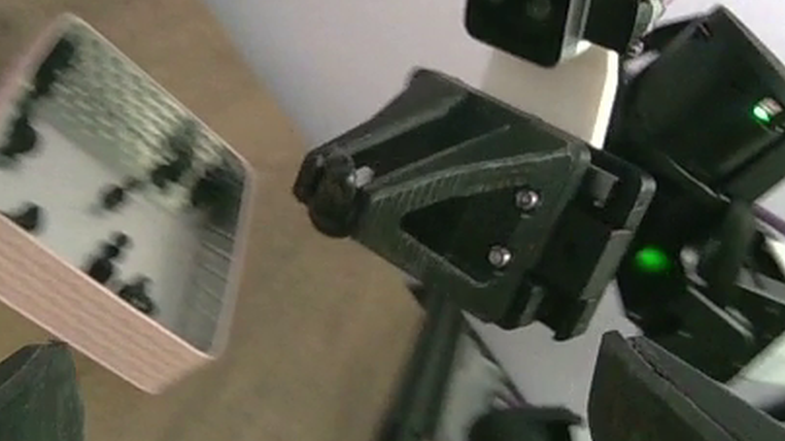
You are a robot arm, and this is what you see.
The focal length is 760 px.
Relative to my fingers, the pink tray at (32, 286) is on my left.
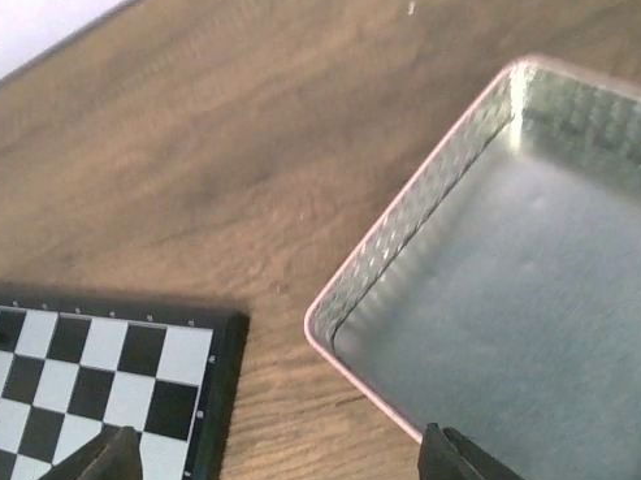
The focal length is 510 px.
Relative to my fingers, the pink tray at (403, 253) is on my right.
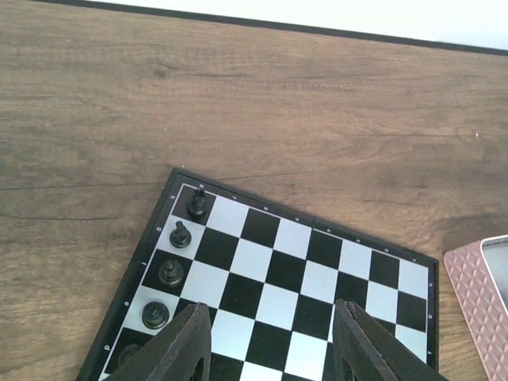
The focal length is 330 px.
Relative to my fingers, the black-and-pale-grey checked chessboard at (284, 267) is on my right.
